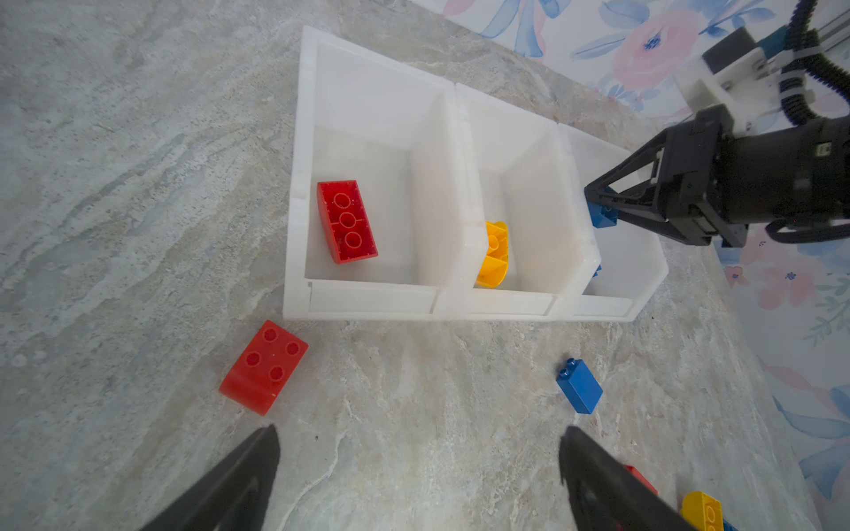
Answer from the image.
TCP lateral offset to the red lego at (264, 366) ... Left 4 inches
fingers to the red lego at (264, 366) forward along the approach axis ... 3 inches
